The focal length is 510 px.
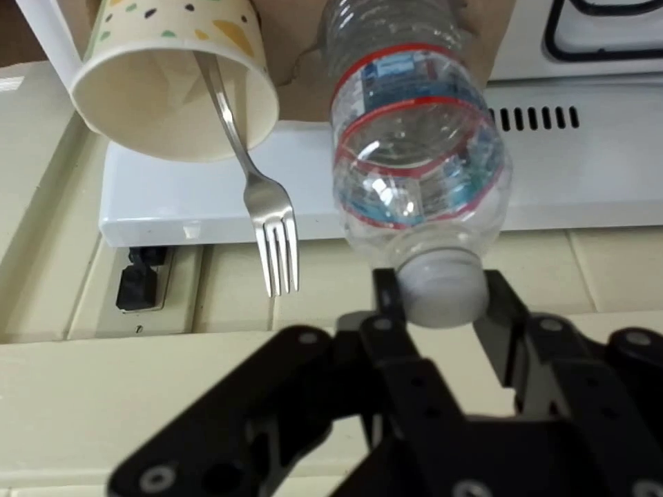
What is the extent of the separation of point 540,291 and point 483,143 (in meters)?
0.260

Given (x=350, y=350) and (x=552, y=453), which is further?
(x=350, y=350)

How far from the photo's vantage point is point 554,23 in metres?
0.376

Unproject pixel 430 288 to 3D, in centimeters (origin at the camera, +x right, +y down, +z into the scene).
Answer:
(3.0, 1.2, 15.3)

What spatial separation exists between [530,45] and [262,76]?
25.9 centimetres

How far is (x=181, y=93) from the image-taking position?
27.8cm

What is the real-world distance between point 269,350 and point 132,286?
320 mm

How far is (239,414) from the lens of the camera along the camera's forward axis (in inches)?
3.70

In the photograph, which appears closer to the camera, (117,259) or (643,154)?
(643,154)

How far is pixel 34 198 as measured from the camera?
1.611 feet

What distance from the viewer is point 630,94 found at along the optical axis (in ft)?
1.337

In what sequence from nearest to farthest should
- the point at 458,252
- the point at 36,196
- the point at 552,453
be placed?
the point at 552,453 → the point at 458,252 → the point at 36,196

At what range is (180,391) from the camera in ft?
1.172

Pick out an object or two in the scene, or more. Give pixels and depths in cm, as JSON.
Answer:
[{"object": "bottle", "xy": [409, 139], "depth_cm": 16.9}, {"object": "fork", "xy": [267, 201], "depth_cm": 26.5}]

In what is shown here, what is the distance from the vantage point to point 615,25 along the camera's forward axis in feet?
1.256

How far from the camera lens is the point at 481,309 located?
156 mm

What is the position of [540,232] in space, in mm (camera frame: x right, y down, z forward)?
(177, -14, 426)

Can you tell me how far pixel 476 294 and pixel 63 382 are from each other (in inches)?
13.01
